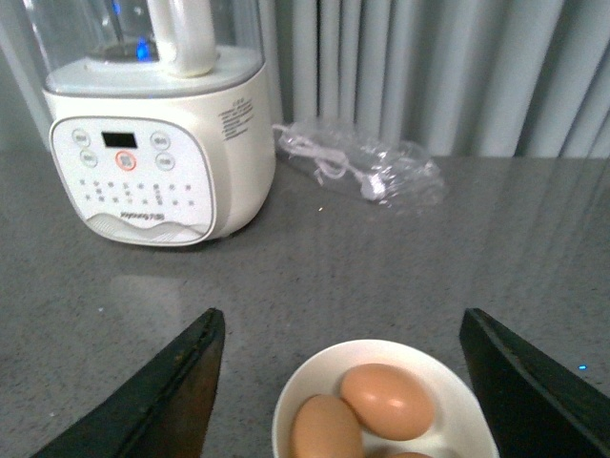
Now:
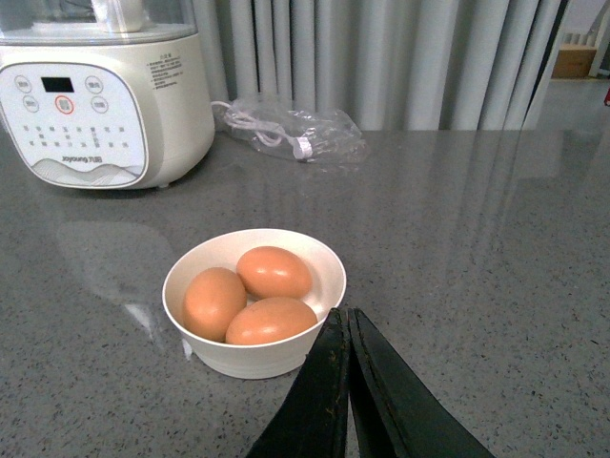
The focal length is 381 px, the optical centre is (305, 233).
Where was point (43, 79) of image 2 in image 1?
[104, 134]
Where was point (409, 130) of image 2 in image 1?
[482, 156]
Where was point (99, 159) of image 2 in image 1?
[161, 217]
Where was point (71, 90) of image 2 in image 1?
[135, 145]
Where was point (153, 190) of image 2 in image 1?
[215, 241]
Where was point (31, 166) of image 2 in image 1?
[86, 220]
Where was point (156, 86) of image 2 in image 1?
[227, 137]
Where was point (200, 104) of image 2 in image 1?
[266, 144]
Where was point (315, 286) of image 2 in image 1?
[435, 416]
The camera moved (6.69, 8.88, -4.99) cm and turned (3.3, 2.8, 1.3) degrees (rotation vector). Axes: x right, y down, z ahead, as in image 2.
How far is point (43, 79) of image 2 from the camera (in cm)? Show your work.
In image 1: (104, 134)
Lens distortion: small
Corrected for the turn = (104, 134) rotated by (-3.3, -2.8, -1.3) degrees = (80, 160)
Disparity in y = 160 - 79 = 81 px
Pixels from centre = 160 - 233 = -73 px
Depth = (focal length * move down - pixels from centre * move ahead) / disparity = (381 * 8.88 - (-73) * (-4.99)) / 81 = (3383.28 - 364.27) / 81 = 3019.01 / 81 = 37.3 cm
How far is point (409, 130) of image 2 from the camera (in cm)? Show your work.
In image 1: (482, 156)
Lens distortion: small
Corrected for the turn = (482, 156) rotated by (-3.3, -2.8, -1.3) degrees = (457, 176)
Disparity in x = 457 - 409 = 48 px
Pixels from centre = 457 - 305 = 152 px
Depth = (focal length * move right - pixels from centre * move ahead) / disparity = (381 * 6.69 - 152 * (-4.99)) / 48 = (2548.89 - (-758.48)) / 48 = 3307.37 / 48 = 68.9 cm
